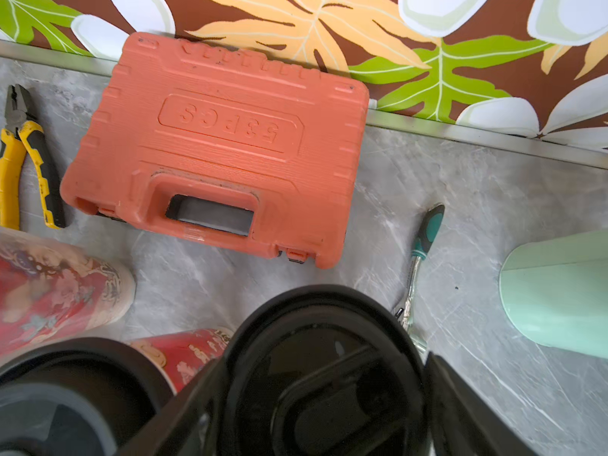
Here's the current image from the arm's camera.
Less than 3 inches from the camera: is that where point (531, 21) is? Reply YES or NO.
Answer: NO
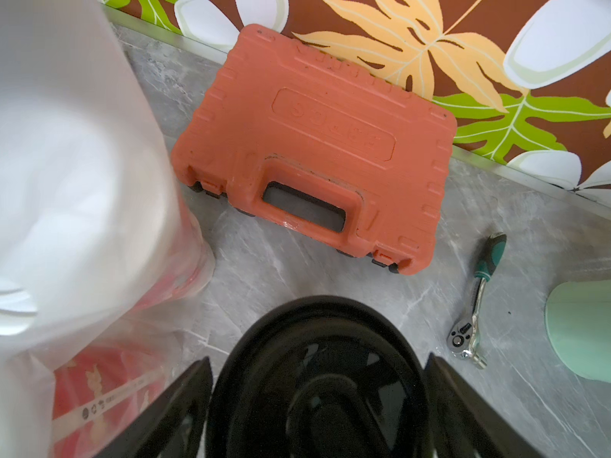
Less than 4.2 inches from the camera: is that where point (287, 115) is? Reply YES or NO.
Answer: NO
